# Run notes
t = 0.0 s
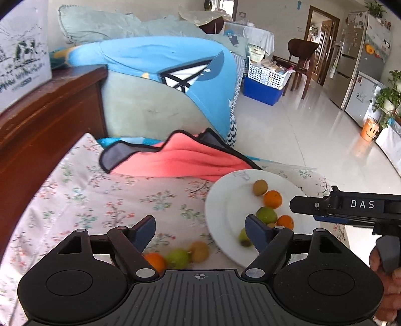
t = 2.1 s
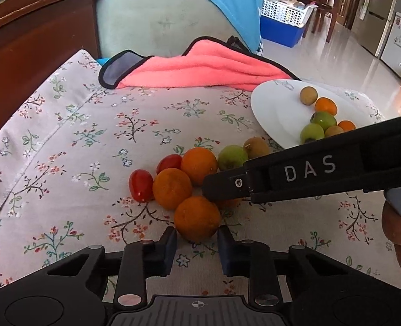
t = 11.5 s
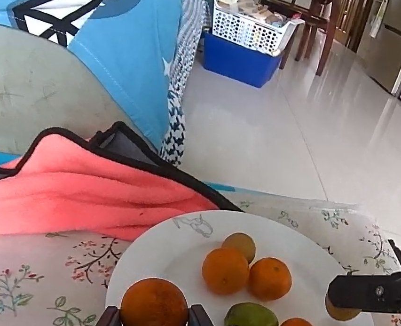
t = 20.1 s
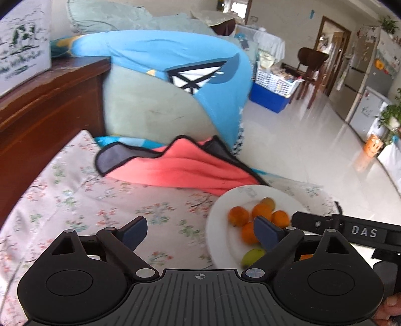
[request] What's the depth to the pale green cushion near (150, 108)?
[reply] 365 millimeters
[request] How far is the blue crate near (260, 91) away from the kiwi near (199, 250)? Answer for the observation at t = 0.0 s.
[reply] 1697 millimeters
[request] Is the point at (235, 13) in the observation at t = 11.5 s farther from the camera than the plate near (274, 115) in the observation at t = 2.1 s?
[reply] yes
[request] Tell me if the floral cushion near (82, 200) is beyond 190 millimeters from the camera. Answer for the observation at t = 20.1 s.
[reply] yes
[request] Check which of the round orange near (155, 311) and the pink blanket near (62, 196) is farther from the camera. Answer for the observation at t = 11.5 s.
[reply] the pink blanket
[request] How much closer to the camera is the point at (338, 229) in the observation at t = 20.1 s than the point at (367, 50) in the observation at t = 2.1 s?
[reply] 2095 millimeters
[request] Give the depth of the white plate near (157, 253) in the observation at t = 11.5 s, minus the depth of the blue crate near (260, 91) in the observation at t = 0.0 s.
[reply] -1325 millimeters
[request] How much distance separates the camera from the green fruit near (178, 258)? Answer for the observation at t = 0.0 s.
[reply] 205 millimeters
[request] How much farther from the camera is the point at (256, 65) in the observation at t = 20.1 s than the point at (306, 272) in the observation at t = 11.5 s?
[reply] 1218 millimeters
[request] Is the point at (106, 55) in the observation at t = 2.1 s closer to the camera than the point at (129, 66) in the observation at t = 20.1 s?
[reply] no
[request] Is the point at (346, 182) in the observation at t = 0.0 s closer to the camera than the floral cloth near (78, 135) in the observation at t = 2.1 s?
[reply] no
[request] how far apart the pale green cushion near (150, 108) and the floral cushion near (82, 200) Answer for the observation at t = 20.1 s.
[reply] 226 millimeters
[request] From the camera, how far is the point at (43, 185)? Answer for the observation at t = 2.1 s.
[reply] 191 millimeters
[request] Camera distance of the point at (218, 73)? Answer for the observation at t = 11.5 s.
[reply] 1766 millimeters
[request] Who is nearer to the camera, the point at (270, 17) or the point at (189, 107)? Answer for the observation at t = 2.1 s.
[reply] the point at (189, 107)
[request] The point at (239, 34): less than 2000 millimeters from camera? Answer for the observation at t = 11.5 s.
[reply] yes
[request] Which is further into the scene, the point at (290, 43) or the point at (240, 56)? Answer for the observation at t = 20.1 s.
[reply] the point at (290, 43)
